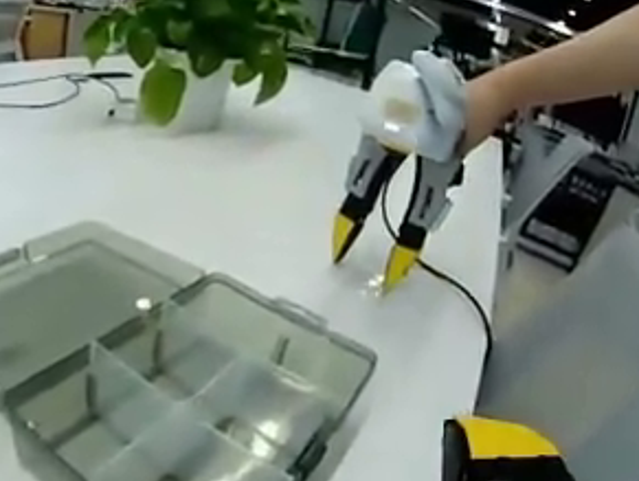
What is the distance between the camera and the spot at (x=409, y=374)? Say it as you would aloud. thirty-three centimetres
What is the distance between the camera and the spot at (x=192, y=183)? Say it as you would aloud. fifty-two centimetres
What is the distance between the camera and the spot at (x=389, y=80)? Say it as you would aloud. thirty-two centimetres
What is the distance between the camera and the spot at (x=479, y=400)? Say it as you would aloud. thirty-five centimetres
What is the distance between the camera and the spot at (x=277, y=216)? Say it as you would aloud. fifty centimetres
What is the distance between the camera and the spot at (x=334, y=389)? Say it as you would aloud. twenty-six centimetres
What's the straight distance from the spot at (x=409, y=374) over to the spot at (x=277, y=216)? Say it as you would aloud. twenty-four centimetres
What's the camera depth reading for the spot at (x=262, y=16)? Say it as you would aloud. sixty-three centimetres
